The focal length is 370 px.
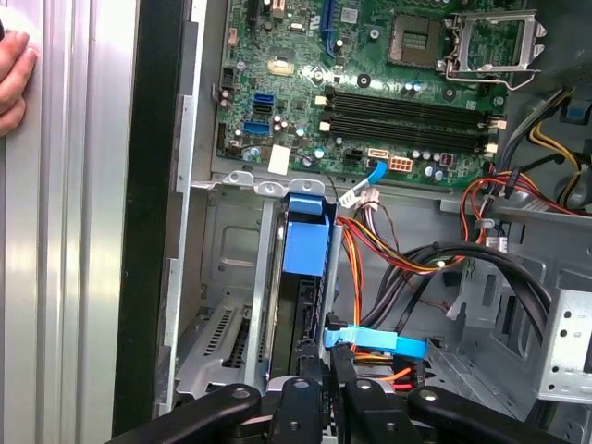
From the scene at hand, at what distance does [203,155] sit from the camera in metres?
0.291

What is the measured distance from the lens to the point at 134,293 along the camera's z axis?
0.566 feet

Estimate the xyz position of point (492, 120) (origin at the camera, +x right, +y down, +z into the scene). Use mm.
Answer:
(165, -89, 303)

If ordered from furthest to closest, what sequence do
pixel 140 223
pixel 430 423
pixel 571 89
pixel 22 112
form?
pixel 22 112 → pixel 571 89 → pixel 140 223 → pixel 430 423

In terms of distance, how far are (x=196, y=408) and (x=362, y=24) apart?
317 mm

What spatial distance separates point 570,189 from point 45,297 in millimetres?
480

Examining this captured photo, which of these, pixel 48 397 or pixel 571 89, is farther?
pixel 48 397

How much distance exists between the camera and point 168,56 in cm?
16.0

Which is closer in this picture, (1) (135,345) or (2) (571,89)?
(1) (135,345)

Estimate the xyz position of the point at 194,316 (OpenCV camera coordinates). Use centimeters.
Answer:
(-8.6, 7.7, 31.2)

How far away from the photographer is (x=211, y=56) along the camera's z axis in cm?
27.5

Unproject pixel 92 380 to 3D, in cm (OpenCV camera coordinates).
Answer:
(-20.2, 15.4, 36.1)

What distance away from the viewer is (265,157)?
12.51 inches

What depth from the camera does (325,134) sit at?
0.318 m

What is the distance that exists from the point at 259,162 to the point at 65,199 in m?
0.189

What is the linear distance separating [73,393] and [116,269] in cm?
13.7

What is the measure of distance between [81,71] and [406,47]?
0.289m

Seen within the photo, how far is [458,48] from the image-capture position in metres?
0.305

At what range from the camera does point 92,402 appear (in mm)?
364

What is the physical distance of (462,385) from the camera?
272mm

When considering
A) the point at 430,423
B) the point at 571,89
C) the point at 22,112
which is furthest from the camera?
the point at 22,112

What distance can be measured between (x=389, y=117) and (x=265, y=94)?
10.8cm

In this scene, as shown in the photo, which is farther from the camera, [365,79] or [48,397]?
[48,397]
